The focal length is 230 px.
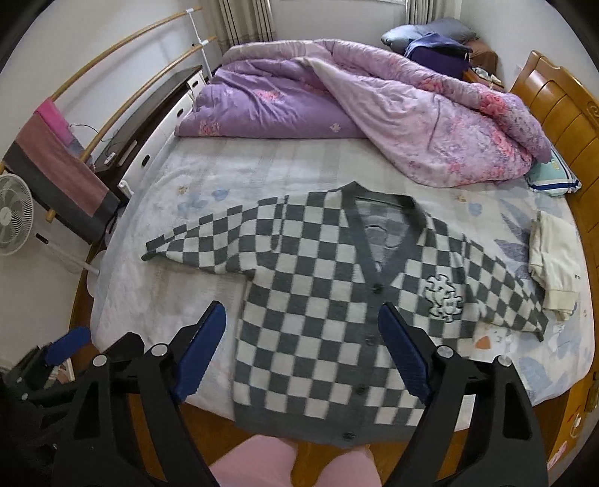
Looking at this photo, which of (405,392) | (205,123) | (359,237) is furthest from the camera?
(205,123)

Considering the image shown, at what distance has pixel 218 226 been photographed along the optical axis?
619mm

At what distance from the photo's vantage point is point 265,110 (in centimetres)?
74.5

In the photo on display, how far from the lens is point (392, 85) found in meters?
0.680

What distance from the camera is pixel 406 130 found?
644 mm

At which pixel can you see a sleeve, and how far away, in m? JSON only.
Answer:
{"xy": [195, 244], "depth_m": 0.599}

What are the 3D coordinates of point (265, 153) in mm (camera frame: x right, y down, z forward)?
(-119, -312, 737)

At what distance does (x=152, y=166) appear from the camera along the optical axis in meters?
0.792

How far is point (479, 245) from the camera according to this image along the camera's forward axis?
533 millimetres

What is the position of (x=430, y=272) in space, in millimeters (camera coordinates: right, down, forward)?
(325, 69, 511)

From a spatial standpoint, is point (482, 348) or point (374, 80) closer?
point (482, 348)

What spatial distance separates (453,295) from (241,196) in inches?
25.61

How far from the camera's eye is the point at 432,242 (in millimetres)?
540

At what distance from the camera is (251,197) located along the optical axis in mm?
655

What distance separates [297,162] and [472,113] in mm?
711

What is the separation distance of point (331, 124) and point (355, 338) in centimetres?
66.9

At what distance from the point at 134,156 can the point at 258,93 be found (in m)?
1.064

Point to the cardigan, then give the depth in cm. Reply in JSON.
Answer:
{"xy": [318, 300], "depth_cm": 50.5}

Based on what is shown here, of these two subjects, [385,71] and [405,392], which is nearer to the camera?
[405,392]
